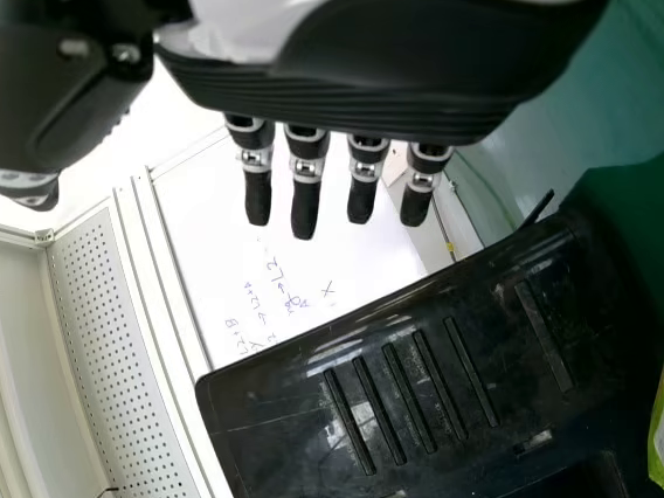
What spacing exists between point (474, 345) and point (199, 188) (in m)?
0.835

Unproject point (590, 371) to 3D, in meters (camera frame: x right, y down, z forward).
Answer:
(0.133, 0.064, 0.198)

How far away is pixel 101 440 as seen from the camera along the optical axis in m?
0.853

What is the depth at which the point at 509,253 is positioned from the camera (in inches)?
9.08

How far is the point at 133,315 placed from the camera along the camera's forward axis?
0.892 m

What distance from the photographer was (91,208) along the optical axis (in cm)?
99.0

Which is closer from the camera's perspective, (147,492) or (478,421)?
(478,421)

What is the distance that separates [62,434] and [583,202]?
3.340 feet

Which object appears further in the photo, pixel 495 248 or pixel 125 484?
pixel 125 484

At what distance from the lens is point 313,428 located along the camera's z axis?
237mm

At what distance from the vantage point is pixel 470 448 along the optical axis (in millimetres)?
211

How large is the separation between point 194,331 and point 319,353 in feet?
2.234

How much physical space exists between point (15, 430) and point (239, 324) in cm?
49.7

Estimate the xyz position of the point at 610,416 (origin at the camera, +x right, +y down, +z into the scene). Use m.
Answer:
(0.145, 0.089, 0.192)

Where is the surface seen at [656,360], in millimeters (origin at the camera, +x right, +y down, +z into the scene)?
(169, 60, 187)

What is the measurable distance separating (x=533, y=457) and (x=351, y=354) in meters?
0.115

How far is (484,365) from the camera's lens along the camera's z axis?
21.7 centimetres

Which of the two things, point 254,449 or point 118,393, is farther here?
point 118,393

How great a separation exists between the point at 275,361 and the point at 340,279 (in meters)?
0.574

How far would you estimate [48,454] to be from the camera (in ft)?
2.402

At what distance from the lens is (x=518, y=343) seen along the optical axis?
0.214 meters
